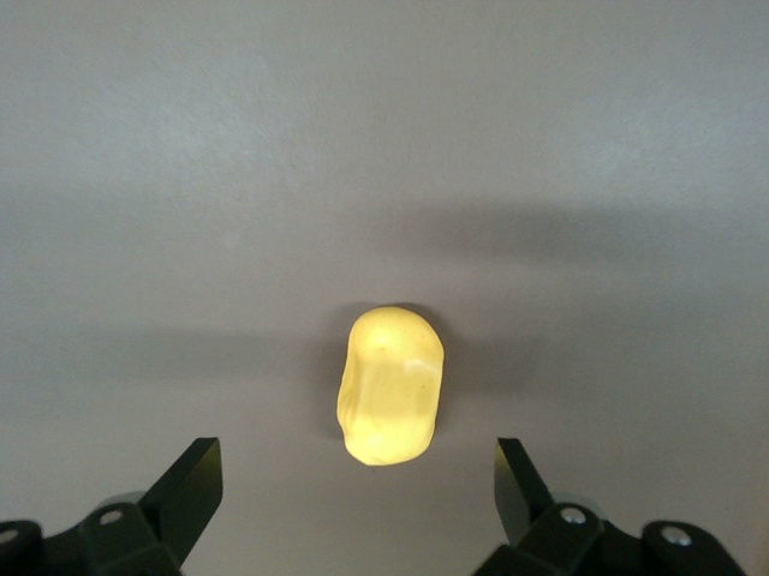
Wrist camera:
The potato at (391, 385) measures five centimetres across.
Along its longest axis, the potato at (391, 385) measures eight centimetres.
